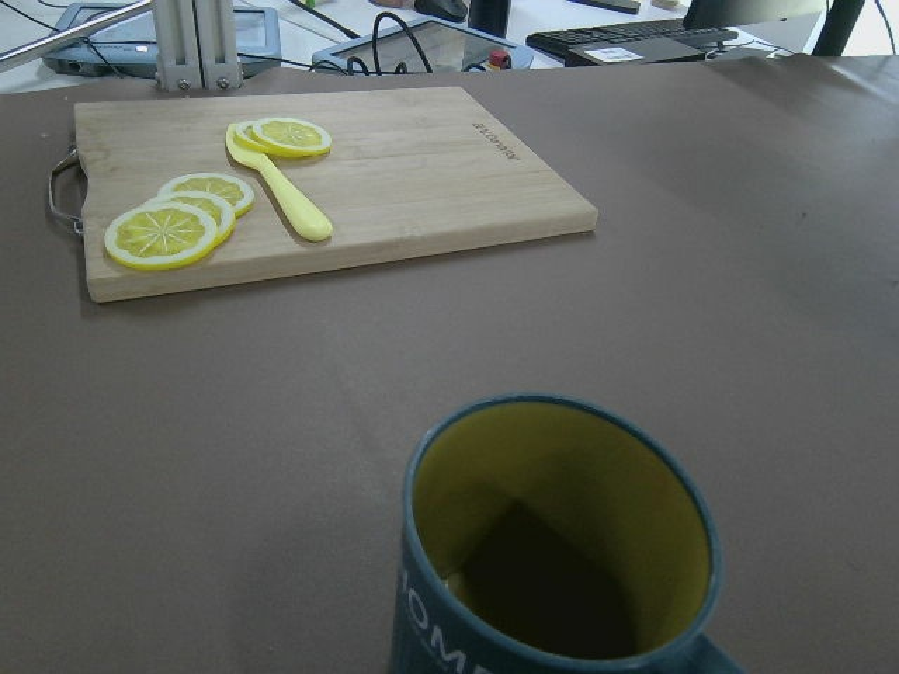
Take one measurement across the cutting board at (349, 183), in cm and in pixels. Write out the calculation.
Real size: about 32.1 cm
Edges: (85, 203), (551, 169)
Size in the image = sqrt((551 - 85)^2 + (203 - 169)^2) = 467 px
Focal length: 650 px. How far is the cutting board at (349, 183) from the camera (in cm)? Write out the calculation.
Distance from the camera = focal length * real size / size in the image = 650 * 32.1 / 467 = 44.7 cm
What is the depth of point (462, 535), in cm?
23.2
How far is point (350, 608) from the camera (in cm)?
24.1
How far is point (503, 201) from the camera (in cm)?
45.9
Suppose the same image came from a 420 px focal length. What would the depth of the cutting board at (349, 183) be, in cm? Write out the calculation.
Distance from the camera = focal length * real size / size in the image = 420 * 32.1 / 467 = 28.9 cm
